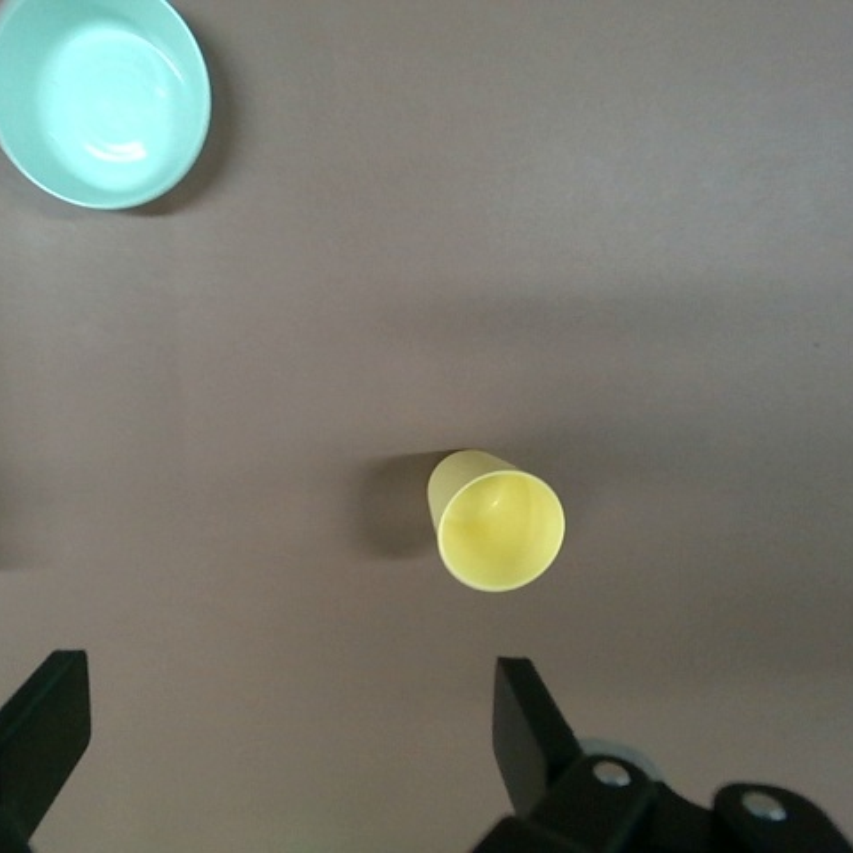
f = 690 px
Turn this picture through a full turn: is the bowl seen at (95, 89) then on the left or right of it? Answer: left
Where should a robot be, left or right of the bowl seen at (95, 89), to pull it away from the side edge of the picture it's nearest? Answer: right
Would a rule saying the gripper must be to the left of the cup seen at (498, 516), in the camera's view, be satisfied? Answer: yes
